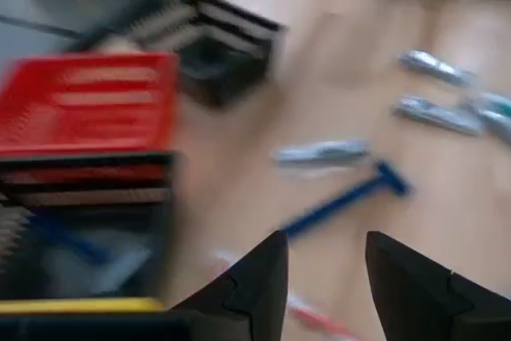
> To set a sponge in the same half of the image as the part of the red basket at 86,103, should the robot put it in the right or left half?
Left
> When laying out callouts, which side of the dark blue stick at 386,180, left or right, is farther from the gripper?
Right
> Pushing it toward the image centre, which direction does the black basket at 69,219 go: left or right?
Right
